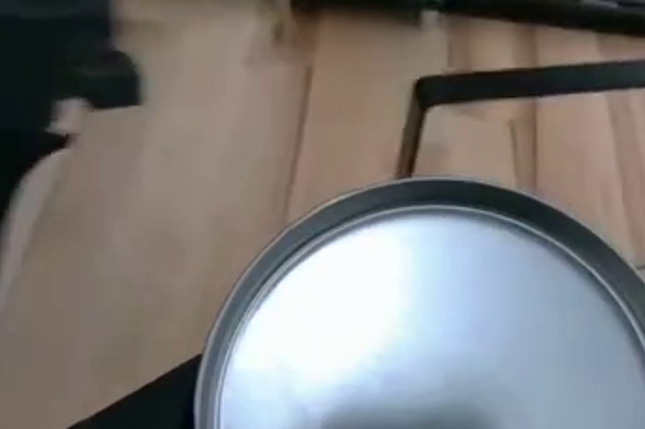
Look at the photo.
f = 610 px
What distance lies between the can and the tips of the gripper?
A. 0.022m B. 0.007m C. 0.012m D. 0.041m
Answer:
A
